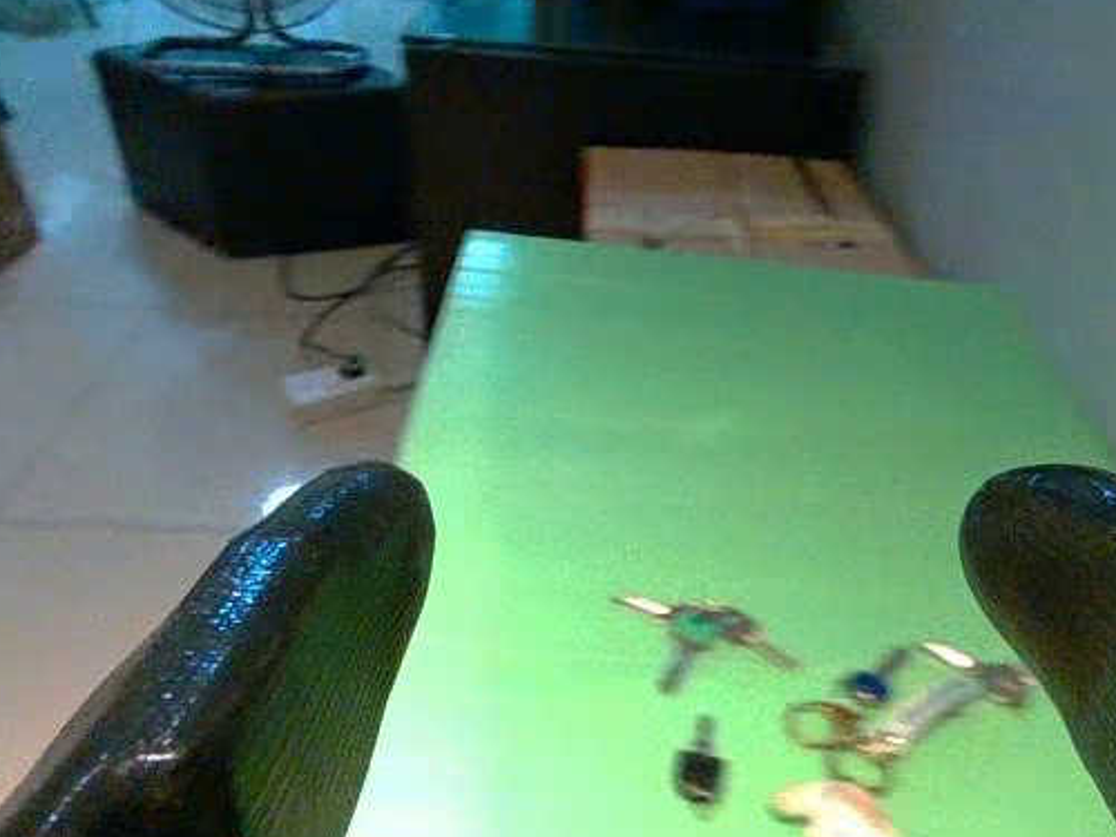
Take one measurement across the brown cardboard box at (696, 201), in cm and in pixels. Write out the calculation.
Physical span ≈ 29.8 cm
Opposite edges: (589, 191), (880, 219)
Span in the image = √((880 - 589)² + (219 - 191)²) = 292 px
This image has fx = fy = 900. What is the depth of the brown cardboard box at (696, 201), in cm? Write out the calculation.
Distance = focal length · physical span / span in the image = 900 · 29.8 / 292 = 91.8 cm
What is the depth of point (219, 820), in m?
0.061
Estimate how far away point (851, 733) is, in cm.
39.6
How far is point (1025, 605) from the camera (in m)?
0.093
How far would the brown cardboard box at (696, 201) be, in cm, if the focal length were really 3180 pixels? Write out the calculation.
Distance = focal length · physical span / span in the image = 3180 · 29.8 / 292 = 324.5 cm
